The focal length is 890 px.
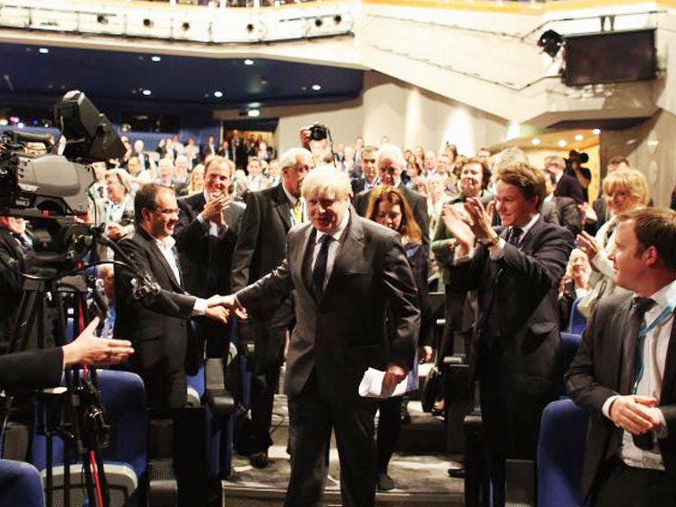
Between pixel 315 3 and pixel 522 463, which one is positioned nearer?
pixel 522 463

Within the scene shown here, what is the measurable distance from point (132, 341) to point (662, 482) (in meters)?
2.07

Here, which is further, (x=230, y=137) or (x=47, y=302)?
(x=230, y=137)

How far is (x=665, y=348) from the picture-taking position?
212cm

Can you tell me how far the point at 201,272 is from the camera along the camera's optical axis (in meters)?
4.50

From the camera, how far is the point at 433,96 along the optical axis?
16.2 meters

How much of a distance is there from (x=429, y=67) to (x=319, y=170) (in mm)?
12933

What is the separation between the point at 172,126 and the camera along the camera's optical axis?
69.0ft

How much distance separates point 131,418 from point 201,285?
1661mm

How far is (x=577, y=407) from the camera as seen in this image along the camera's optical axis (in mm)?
2564

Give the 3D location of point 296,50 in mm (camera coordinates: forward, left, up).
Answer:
(17438, 812, 3998)

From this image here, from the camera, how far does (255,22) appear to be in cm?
1754

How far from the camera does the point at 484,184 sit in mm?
5455

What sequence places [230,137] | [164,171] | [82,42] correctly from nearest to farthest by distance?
1. [164,171]
2. [82,42]
3. [230,137]

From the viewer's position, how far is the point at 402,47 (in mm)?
16252

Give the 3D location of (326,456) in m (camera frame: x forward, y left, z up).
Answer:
(3.19, 0.04, -0.73)

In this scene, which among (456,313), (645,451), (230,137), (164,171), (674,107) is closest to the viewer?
(645,451)

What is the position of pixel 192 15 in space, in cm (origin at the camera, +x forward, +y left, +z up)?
(1737, 286, 468)

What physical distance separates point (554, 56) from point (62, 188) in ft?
34.1

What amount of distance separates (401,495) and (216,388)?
36.2 inches

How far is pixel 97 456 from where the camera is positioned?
7.27ft

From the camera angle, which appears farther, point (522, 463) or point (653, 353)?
point (522, 463)

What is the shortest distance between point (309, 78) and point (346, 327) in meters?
16.4
